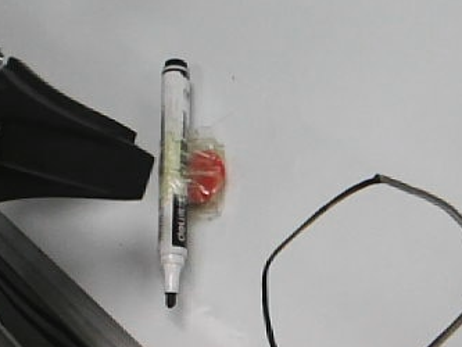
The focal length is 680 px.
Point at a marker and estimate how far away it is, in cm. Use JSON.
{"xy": [176, 78], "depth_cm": 37.0}
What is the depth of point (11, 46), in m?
0.48
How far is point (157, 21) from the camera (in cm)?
42.2
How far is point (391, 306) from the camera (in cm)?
31.1
